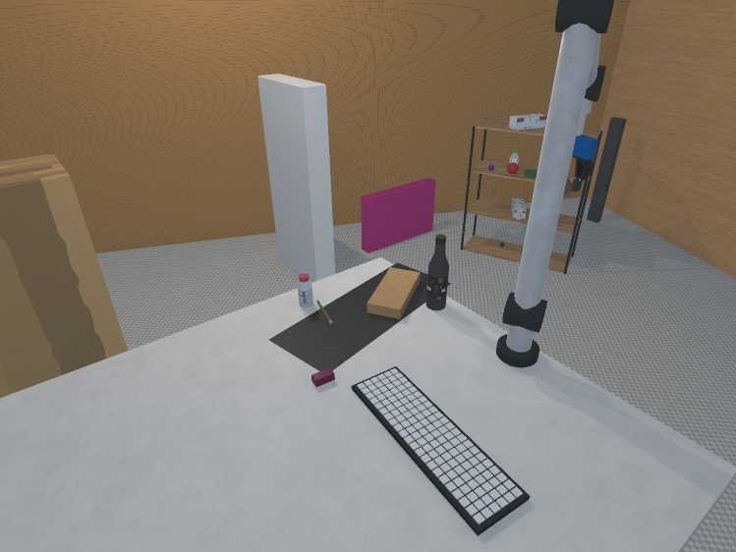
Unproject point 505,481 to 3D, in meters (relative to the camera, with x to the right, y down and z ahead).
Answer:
(0.262, 0.392, 0.906)

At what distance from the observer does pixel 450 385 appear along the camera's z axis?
1158 millimetres

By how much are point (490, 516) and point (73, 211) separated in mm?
1826

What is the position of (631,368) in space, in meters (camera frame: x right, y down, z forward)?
(1.286, 0.455, 2.315)

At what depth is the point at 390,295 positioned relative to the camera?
144.9 cm

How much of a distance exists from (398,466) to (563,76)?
83.0cm

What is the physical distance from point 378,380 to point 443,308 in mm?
386

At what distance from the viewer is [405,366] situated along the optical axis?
121.8 cm

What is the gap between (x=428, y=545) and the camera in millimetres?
819

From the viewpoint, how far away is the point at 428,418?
1044 millimetres

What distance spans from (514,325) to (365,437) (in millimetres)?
459

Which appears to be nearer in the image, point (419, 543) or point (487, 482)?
point (419, 543)

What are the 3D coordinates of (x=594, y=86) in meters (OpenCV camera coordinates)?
(0.542, -0.453, 1.144)

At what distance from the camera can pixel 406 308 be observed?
1.445 metres

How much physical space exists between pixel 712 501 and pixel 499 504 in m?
0.405

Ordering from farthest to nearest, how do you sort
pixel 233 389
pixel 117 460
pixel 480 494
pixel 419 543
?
pixel 233 389
pixel 117 460
pixel 480 494
pixel 419 543

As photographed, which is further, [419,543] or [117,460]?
[117,460]

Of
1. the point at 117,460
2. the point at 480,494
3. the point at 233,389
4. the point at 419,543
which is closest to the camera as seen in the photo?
the point at 419,543

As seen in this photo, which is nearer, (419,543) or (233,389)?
(419,543)

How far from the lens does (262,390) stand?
45.33 inches

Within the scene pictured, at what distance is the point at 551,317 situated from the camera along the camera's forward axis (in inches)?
106.05

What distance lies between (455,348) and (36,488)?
3.151ft

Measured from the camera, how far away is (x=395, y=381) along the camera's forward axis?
3.765ft
